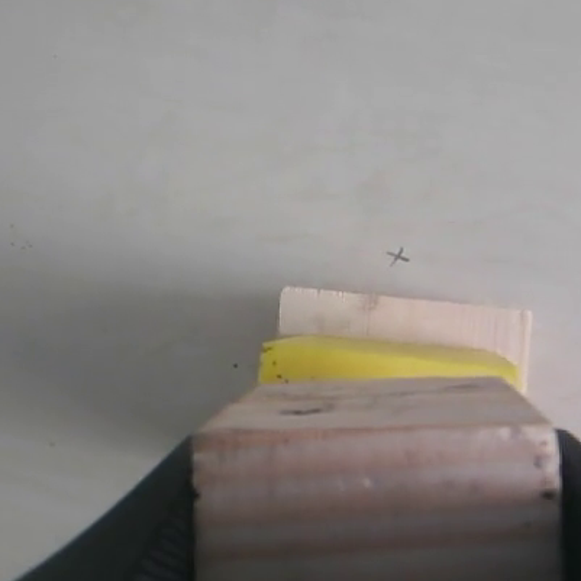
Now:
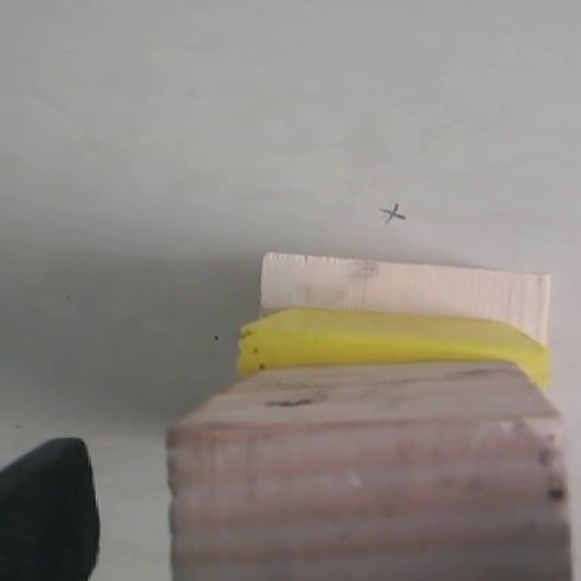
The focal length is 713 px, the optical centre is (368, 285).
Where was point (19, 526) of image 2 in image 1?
on the gripper
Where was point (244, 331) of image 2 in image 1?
[265, 346]
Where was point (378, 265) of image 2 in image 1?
[381, 299]
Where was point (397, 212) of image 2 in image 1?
[402, 255]
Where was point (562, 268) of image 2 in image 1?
[549, 307]
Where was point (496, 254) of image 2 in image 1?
[489, 293]
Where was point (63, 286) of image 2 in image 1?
[97, 315]
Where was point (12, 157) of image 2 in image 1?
[57, 199]
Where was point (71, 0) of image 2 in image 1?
[116, 63]
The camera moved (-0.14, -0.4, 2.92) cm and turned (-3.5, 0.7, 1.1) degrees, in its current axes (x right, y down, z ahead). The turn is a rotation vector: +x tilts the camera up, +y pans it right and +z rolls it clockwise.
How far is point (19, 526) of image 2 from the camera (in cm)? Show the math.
Same point in image 1: it moves with the camera, so can't triangulate
Depth ~ 9.6 cm
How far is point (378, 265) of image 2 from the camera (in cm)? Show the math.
Same point in image 1: (381, 299)
Lens distortion: small
Without the rotation = (381, 299) rotated by (3.5, -0.7, -1.1) degrees = (372, 255)
Parallax in y = 255 - 265 = -10 px
Pixels from centre = 255 - 285 = -30 px
Depth = (focal length * move down - pixels from centre * move ahead) / parallax = (713 * (-0.4) - (-30) * 2.92) / (-10) = (-285.2 - (-87.6)) / (-10) = -197.6 / (-10) = 19.8 cm
